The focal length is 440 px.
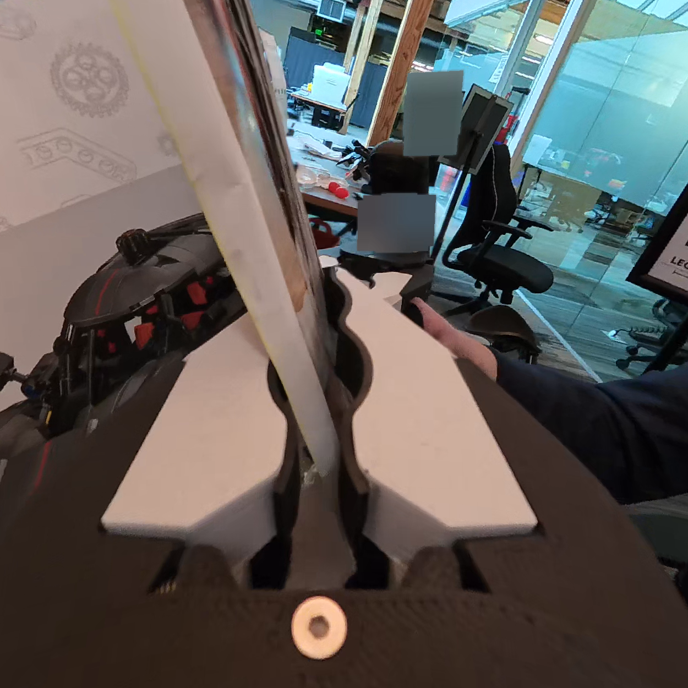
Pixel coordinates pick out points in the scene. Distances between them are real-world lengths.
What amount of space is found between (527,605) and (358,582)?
0.085 metres

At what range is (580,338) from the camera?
123.75 inches

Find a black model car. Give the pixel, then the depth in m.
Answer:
[34, 409], 0.120 m

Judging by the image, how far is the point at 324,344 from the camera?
0.115 metres

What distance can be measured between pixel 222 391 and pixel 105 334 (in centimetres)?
6.6

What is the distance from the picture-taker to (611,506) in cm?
7.0

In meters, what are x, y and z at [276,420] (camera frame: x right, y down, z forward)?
(-0.013, 0.014, 0.080)

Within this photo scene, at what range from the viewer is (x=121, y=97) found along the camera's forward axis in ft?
0.483

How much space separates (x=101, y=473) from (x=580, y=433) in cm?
50.0

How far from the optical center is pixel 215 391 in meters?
0.086

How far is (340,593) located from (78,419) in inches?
4.20

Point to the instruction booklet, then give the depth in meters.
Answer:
(194, 66), 0.066 meters

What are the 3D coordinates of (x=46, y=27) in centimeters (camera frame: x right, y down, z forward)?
(-9.5, -10.1, 13.1)

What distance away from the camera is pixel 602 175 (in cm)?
308.2

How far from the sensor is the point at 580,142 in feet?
11.047

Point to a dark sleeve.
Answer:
(686, 438)

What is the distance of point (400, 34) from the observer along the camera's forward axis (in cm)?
354.5
